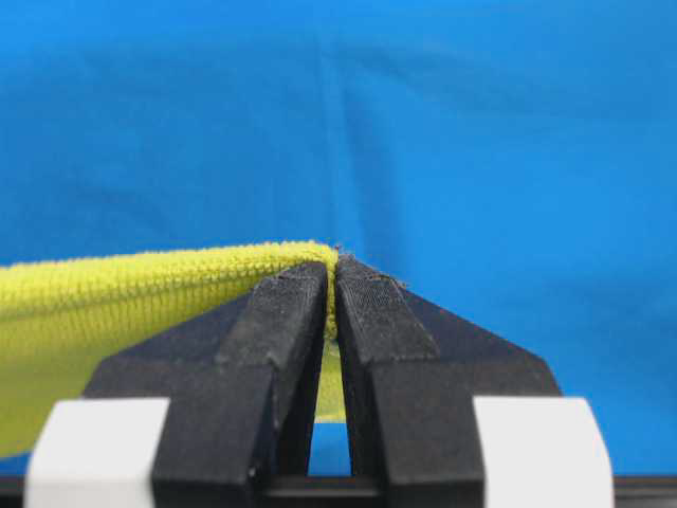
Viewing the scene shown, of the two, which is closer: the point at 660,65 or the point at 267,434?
the point at 267,434

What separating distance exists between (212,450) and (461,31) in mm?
307

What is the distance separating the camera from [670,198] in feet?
0.972

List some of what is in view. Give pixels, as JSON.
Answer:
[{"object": "hem", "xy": [139, 295]}]

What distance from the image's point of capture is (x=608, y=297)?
28.5 cm

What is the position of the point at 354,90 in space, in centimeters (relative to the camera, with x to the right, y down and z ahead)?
(1.4, -7.6, 32.3)

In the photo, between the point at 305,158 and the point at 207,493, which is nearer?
the point at 207,493

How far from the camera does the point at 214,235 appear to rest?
0.295 meters

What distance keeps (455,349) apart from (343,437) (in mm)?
181

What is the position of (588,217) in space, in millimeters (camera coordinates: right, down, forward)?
(116, -14, 296)

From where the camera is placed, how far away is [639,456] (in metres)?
0.261

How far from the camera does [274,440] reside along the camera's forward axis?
0.085 meters

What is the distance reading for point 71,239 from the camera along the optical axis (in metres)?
0.298

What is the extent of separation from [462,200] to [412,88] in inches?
2.52

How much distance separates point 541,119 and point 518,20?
0.058 metres

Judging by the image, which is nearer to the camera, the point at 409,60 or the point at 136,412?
the point at 136,412

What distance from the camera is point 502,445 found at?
7.1 cm

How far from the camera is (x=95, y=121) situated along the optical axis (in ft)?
1.038
